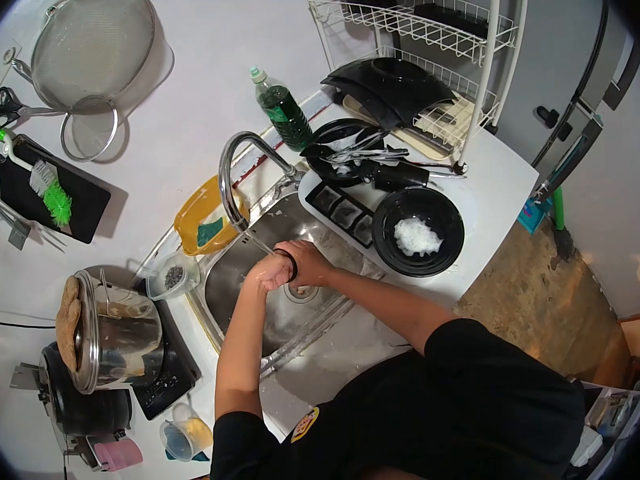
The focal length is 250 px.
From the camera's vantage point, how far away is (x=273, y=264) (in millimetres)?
473

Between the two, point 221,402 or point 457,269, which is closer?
point 221,402

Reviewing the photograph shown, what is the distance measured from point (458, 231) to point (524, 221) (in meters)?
1.263

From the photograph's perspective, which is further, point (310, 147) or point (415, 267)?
point (310, 147)

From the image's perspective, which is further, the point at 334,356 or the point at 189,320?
the point at 189,320

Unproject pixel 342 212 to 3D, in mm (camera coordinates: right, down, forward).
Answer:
(47, -57, 515)

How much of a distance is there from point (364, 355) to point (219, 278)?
0.515 metres

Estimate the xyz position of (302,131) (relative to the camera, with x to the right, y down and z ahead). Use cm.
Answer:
(-4.2, -26.7, 56.5)

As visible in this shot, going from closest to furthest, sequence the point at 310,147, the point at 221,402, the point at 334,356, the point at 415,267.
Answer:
the point at 221,402 < the point at 415,267 < the point at 334,356 < the point at 310,147

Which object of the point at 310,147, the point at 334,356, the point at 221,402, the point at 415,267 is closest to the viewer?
the point at 221,402

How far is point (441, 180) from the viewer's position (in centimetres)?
48.2

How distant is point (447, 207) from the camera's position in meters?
0.408

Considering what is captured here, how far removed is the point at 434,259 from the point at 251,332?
0.349 meters

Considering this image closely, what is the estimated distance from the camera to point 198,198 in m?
0.575

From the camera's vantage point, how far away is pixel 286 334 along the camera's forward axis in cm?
64.9

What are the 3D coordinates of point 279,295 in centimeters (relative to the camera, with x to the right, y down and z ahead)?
(-11.7, 16.2, 70.5)

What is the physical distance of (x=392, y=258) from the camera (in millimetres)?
422

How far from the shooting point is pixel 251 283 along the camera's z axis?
44.9cm

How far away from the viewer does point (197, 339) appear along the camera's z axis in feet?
1.753

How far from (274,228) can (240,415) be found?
0.517 meters

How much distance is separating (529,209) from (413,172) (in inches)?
51.59

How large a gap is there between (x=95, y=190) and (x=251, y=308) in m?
0.399

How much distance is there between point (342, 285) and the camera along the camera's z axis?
0.453 meters
